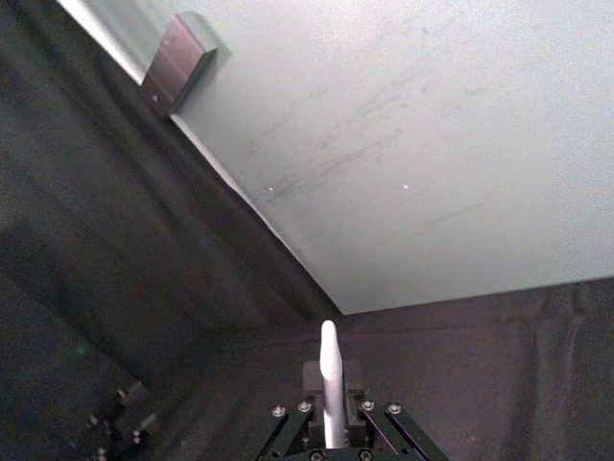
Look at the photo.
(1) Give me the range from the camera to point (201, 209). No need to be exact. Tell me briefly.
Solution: Point (201, 209) appears at a camera distance of 97 cm.
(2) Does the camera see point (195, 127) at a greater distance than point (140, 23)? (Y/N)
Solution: Y
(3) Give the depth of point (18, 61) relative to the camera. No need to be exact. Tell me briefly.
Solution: The distance between the lens and point (18, 61) is 83 cm.
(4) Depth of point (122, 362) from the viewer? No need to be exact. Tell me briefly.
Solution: Looking through the camera, point (122, 362) is about 89 cm away.
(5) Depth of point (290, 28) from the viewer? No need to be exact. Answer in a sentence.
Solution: The estimated depth of point (290, 28) from the camera is 65 cm.
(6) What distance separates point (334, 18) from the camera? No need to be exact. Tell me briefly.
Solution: The camera's distance to point (334, 18) comes out to 60 cm.
